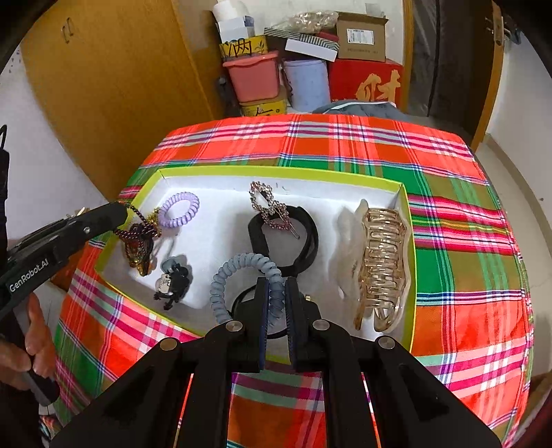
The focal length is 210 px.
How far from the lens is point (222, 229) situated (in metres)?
0.200

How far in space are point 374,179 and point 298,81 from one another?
83.3 centimetres

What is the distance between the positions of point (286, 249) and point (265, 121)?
0.238m

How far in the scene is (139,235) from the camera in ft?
0.497

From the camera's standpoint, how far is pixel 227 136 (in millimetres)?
305

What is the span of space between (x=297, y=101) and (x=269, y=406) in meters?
1.026

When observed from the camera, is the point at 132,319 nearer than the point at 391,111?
Yes

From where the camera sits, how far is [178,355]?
0.061 m

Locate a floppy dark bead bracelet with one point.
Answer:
(138,238)

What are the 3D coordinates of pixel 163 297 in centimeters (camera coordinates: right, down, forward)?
(-9.2, 5.4, 15.2)

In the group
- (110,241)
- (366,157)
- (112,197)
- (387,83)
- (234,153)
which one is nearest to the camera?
(110,241)

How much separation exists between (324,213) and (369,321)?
103mm

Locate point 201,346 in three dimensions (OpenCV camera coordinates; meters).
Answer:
(-0.029, 0.045, 0.072)

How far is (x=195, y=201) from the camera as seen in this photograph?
0.222 metres

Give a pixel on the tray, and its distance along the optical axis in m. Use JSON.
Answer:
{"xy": [276, 171], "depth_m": 0.195}

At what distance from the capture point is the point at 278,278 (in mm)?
124

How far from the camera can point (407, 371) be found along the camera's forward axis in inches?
1.95

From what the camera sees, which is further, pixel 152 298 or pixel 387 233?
pixel 152 298

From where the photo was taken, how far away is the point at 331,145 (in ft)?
0.827
